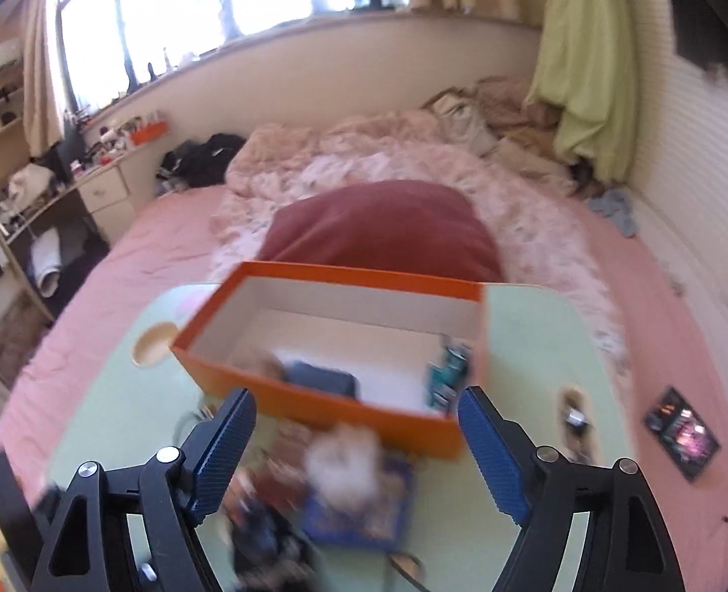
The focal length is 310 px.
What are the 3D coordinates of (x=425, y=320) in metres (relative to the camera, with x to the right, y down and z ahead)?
(0.054, 0.022, 0.271)

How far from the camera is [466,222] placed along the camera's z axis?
1.289 feet

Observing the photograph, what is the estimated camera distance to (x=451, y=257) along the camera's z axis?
1.154 feet

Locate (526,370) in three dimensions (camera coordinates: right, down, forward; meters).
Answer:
(0.142, 0.064, 0.239)

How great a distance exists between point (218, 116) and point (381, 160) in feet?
3.438

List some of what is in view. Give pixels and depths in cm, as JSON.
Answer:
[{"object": "blue tin", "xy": [362, 509], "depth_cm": 15.4}]

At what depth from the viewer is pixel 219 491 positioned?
0.064 metres

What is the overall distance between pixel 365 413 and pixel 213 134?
1469mm

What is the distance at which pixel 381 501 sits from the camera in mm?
157

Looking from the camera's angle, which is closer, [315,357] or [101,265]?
[315,357]

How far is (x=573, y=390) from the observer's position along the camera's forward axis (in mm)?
215

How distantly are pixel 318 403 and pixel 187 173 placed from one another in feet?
4.503

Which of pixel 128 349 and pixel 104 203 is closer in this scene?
pixel 128 349

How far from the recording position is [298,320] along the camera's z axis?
11.98 inches

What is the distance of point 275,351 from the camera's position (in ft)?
0.922

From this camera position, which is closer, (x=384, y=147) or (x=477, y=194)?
(x=477, y=194)

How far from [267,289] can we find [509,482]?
285 millimetres

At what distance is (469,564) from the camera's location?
131 millimetres
